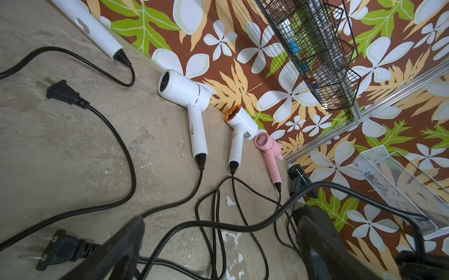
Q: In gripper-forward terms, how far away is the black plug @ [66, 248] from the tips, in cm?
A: 2.0 centimetres
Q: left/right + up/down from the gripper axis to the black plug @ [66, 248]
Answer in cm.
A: 13.9 centimetres left, then 5.7 centimetres down
